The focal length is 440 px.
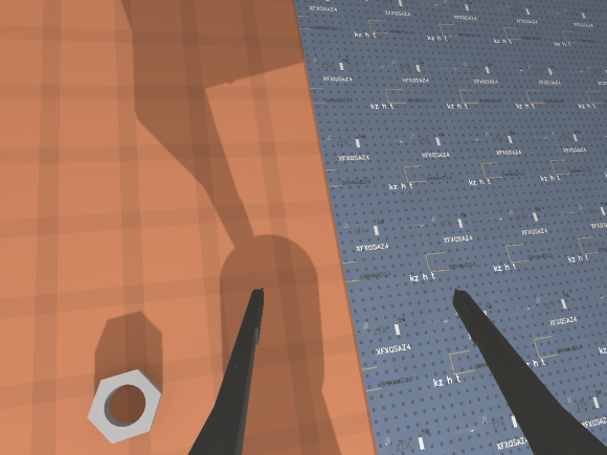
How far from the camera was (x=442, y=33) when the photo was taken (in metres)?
1.205

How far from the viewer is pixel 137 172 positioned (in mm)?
174

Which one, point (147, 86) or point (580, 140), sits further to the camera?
point (580, 140)

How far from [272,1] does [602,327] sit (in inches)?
44.75

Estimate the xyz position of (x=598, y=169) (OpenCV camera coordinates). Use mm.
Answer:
(795, -156, 1186)

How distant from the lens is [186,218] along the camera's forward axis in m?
0.173

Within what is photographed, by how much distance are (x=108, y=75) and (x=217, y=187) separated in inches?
2.64

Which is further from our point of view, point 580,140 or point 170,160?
point 580,140

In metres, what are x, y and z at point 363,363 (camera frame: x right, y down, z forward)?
(0.118, 0.268, 0.871)

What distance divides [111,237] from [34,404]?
0.195 feet

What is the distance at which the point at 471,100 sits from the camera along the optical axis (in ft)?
3.786

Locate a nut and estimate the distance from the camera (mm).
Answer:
(106,416), 138 mm

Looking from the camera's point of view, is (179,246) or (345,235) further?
(345,235)

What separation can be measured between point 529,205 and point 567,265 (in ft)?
0.548

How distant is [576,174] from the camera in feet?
3.812

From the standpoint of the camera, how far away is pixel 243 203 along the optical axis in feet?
0.592

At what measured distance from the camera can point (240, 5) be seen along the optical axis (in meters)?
0.211

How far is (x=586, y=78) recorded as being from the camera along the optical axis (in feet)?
4.230
